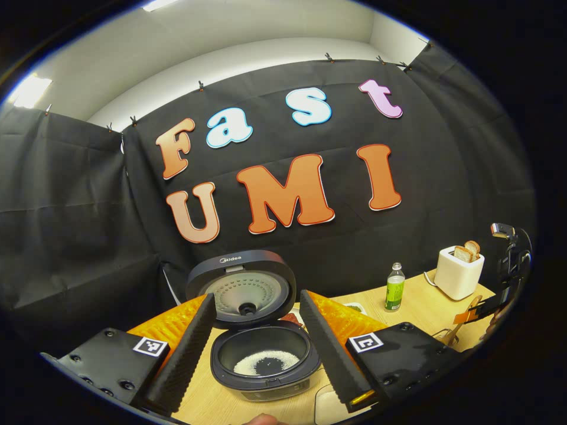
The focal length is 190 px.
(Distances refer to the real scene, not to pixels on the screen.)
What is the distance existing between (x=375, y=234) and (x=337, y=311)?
0.680m

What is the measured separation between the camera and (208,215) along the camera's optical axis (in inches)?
30.92

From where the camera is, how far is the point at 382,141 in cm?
66.1

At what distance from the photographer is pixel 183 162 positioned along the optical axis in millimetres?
788

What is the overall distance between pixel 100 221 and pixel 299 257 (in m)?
0.927

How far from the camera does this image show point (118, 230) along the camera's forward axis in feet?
2.163

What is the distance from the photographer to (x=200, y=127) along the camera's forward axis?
76.9 centimetres

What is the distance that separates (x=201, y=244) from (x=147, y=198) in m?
0.450

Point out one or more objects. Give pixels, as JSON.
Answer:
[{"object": "rice cooker", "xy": [264, 360]}]

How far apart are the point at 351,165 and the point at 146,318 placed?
1.253 m

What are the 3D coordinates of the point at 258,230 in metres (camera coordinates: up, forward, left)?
(-0.082, 0.747, 0.100)

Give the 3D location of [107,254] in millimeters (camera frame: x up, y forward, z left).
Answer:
(-214, 545, 771)

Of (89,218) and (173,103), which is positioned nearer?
(89,218)

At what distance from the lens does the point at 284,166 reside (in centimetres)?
71.0

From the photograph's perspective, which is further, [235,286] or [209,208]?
[209,208]

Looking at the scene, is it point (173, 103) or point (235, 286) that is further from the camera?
point (173, 103)

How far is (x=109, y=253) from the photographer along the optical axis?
22.03 inches

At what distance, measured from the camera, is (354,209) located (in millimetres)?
700
